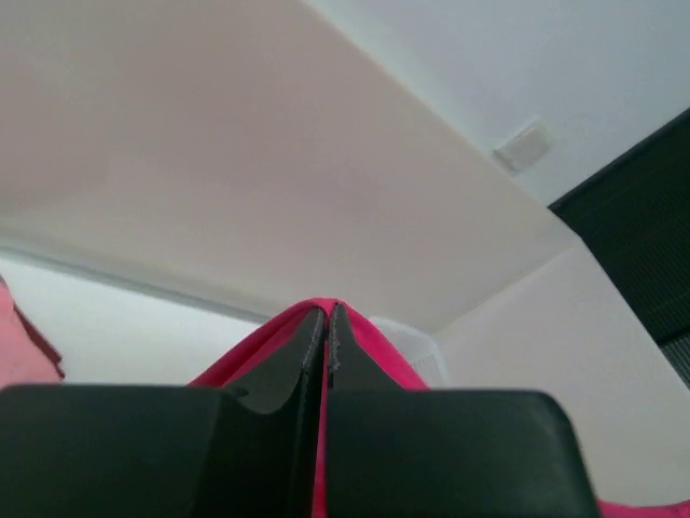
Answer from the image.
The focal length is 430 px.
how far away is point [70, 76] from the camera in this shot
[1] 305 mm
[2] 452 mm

2

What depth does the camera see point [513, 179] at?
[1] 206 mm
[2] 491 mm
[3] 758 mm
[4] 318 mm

3

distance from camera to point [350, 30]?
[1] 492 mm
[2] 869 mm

1

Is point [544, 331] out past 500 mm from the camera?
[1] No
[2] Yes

2

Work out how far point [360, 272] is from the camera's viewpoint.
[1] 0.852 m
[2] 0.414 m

1

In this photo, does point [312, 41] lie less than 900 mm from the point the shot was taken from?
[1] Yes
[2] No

1

